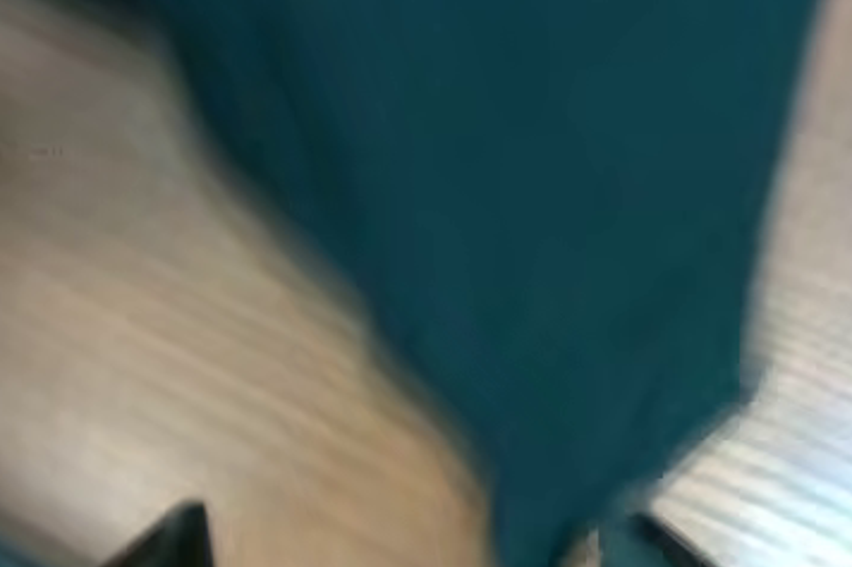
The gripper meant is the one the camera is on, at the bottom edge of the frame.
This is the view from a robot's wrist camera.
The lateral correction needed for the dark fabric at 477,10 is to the right.
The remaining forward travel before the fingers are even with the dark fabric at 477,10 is 15.8 centimeters.
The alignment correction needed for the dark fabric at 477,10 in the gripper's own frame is 1.4 centimeters to the right and 4.3 centimeters up.
